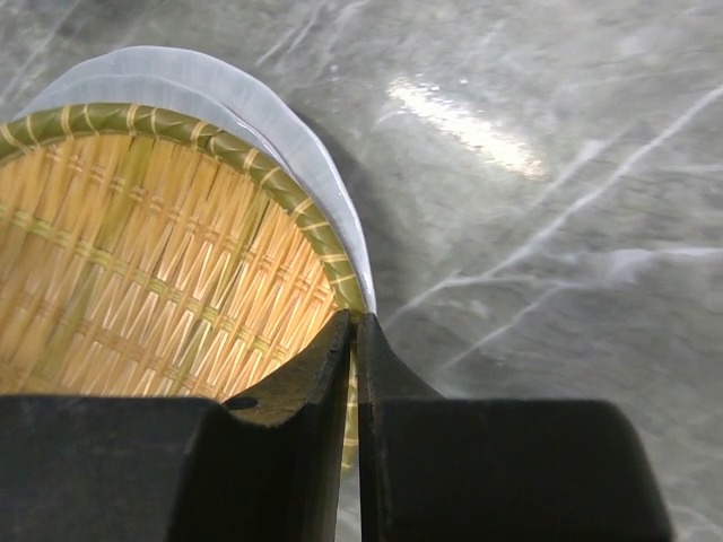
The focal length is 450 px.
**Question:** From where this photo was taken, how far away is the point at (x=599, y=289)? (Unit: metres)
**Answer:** roughly 0.169 meters

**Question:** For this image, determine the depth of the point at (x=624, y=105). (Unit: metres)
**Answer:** roughly 0.159 meters

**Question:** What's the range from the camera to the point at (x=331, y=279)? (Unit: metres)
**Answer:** roughly 0.147 meters

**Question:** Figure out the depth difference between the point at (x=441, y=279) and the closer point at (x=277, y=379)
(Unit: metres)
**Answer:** roughly 0.100 meters

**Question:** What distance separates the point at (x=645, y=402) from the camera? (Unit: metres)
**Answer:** roughly 0.168 meters

